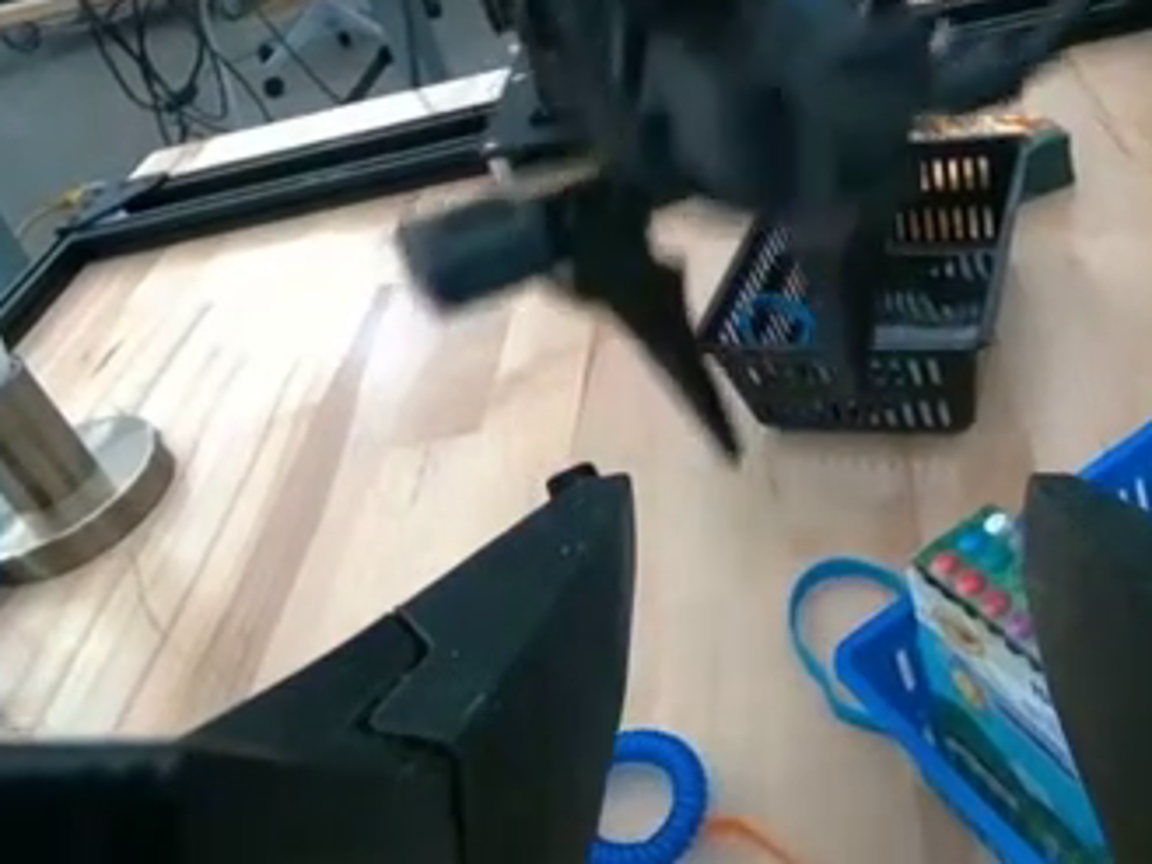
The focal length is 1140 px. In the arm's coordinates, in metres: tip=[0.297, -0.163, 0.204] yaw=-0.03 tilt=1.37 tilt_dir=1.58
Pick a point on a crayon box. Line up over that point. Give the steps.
Crayon box: at (989, 620)
Where the gripper would land: below the image
Error right in the image: about 0.019 m
Error up in the image: about 0.092 m
Image right, in the arm's axes = (cos(yaw), sin(yaw)) = (cos(-0.03), sin(-0.03)) = (1.000, -0.030)
Image up, in the arm's axes = (-sin(yaw), cos(yaw)) = (0.030, 1.000)
Move = error right * image right + error up * image up = 0.019 * (1.000, -0.030) + 0.092 * (0.030, 1.000) = (0.022, 0.091) m
New position = tip + move = (0.297, -0.163) + (0.022, 0.091) = (0.319, -0.072) m
Distance to move = sqrt(0.022^2 + 0.091^2) = 0.094 m
Already lined up (within 0.02 m)? 0.094 >= 0.02, so no
